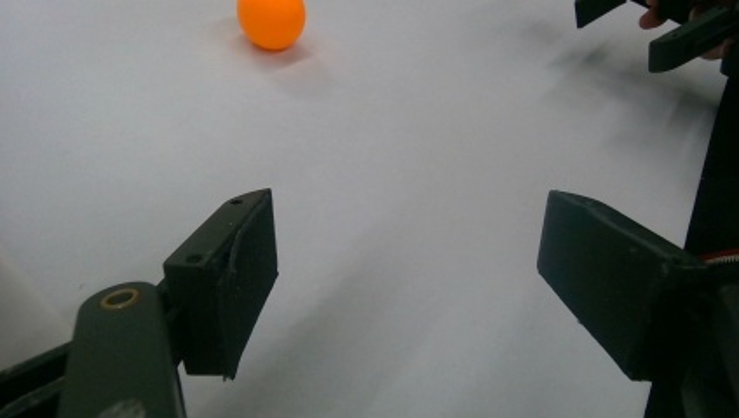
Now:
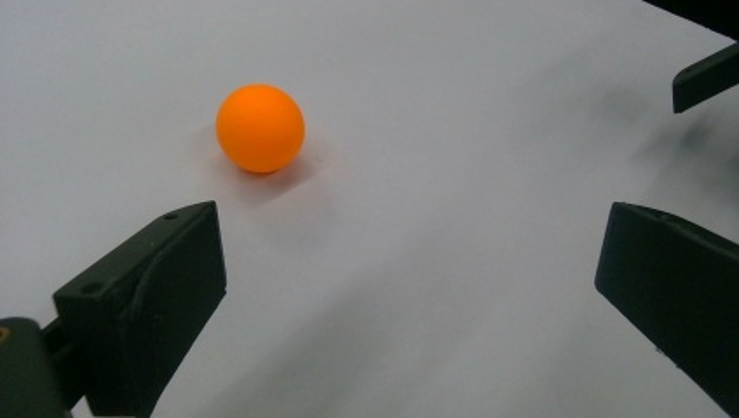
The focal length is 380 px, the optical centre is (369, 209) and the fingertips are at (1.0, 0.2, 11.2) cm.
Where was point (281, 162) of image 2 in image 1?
[287, 41]
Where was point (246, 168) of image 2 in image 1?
[261, 41]
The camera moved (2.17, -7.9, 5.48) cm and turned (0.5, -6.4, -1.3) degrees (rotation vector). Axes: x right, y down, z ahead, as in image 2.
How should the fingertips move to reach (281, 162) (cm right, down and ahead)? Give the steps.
Match in image 1: (287, 41)
Lens distortion: small
Corrected for the turn = (287, 41) rotated by (-0.5, 6.4, 1.3) degrees = (334, 46)
Disparity in y = 46 - 162 = -116 px
Pixels from centre = 46 - 209 = -163 px
Depth = (focal length × move down - pixels from centre × move ahead) / disparity = (380 × (-7.9) - (-163) × 5.48) / (-116) = (-3002 - (-893.24)) / (-116) = -2108.76 / (-116) = 18.2 cm
Right of the camera = (x - centre x) × depth / focal length = (281 - 369) × 18.2 / 380 = -4.2 cm
Down from the camera = (y - centre y) × depth / focal length = (162 - 209) × 18.2 / 380 = -2.3 cm
From the fingertips = (right, down, depth) - fingertips = (-4.2, -2.3, 18.2) - (1.0, 0.2, 11.2) = (-5.2, -2.5, 7.0) cm
Between the fingers? no
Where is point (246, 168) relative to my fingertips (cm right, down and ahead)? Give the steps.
Match in image 1: (261, 41)
Lens distortion: small
Corrected for the turn = (261, 41) rotated by (-0.5, 6.4, 1.3) degrees = (310, 47)
Disparity in y = 47 - 168 = -121 px
Pixels from centre = 47 - 209 = -162 px
Depth = (focal length × move down - pixels from centre × move ahead) / disparity = (380 × (-7.9) - (-162) × 5.48) / (-121) = (-3002 - (-887.76)) / (-121) = -2114.24 / (-121) = 17.5 cm
Right of the camera = (x - centre x) × depth / focal length = (246 - 369) × 17.5 / 380 = -5.7 cm
Down from the camera = (y - centre y) × depth / focal length = (168 - 209) × 17.5 / 380 = -1.9 cm
From the fingertips = (right, down, depth) - fingertips = (-5.7, -1.9, 17.5) - (1.0, 0.2, 11.2) = (-6.7, -2.1, 6.3) cm
Between the fingers? no
